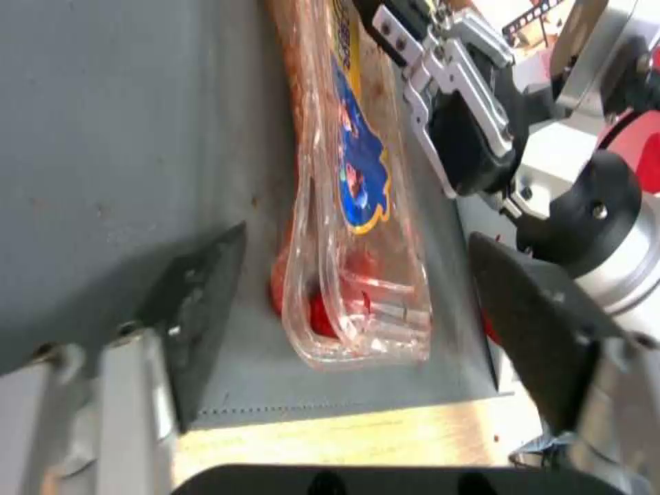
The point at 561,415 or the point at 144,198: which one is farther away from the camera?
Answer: point at 144,198
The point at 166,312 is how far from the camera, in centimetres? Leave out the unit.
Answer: 8.6
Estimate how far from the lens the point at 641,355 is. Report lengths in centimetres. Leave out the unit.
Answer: 7.3
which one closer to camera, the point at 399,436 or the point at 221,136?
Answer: point at 221,136
